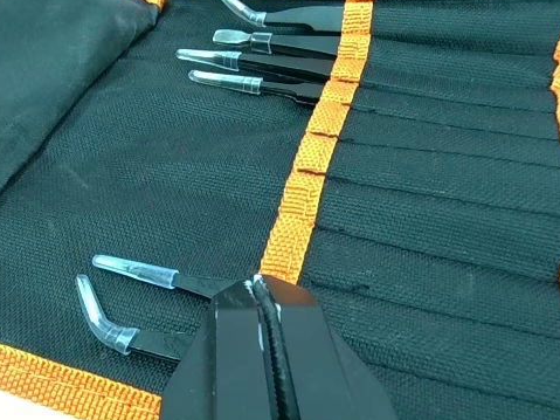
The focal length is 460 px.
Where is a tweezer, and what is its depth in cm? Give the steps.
Position in the image: (302, 46)
Endpoints: (213, 39), (336, 48)
Size in pixels = √((336 − 213)² + (48 − 39)²) = 123 px
Real size ≈ 4.6 cm
Depth = focal length × real size ÷ size in pixels = 460 × 4.6 ÷ 123 = 17.2 cm
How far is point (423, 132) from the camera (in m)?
0.13
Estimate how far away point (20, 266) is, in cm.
12.2
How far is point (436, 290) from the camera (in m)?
0.11
